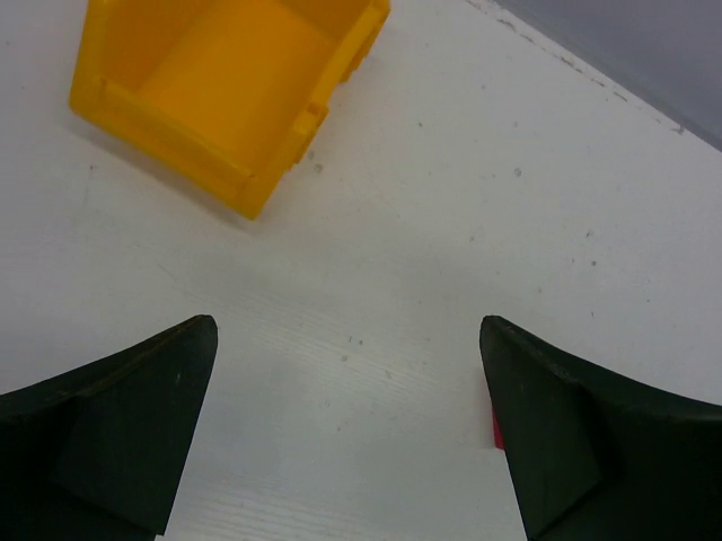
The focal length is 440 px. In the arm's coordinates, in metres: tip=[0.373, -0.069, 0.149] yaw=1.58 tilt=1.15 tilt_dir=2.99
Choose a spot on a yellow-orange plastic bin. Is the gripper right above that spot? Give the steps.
Yellow-orange plastic bin: at (214, 90)
Where the gripper would land: (276, 371)
Offset right in the picture ≈ -0.054 m
Offset up in the picture ≈ 0.188 m
Picture right, in the arm's axes = (cos(yaw), sin(yaw)) = (cos(1.58), sin(1.58)) = (-0.009, 1.000)
Picture up, in the arm's axes = (-sin(yaw), cos(yaw)) = (-1.000, -0.009)
Move = offset right × picture right + offset up × picture up = -0.054 × (-0.009, 1.000) + 0.188 × (-1.000, -0.009) = (-0.188, -0.056) m
Goal = tip + move = (0.373, -0.069) + (-0.188, -0.056) = (0.185, -0.125) m
Distance to move = √((-0.188)² + (-0.056)²) = 0.196 m
Lined up (within 0.02 m)? 0.196 ≥ 0.02, so no
